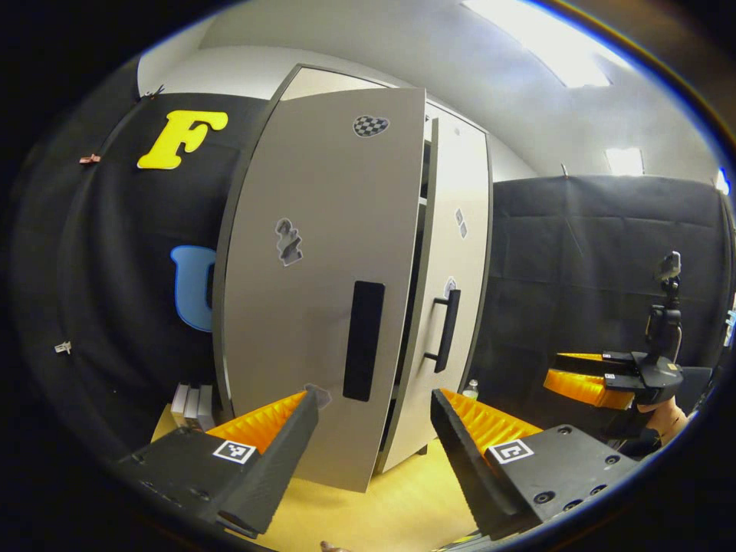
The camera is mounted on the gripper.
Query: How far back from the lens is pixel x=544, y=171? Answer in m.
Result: 2.085 m.
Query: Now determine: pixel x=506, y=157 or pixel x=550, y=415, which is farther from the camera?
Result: Pixel x=506, y=157.
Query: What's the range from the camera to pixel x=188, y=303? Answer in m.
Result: 0.685 m.
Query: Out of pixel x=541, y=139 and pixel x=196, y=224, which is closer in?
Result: Pixel x=196, y=224.
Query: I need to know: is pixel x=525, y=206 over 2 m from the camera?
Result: No.
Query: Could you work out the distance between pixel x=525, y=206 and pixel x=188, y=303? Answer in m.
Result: 1.587 m.
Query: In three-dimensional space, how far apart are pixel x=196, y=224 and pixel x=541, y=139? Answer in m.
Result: 2.773 m.
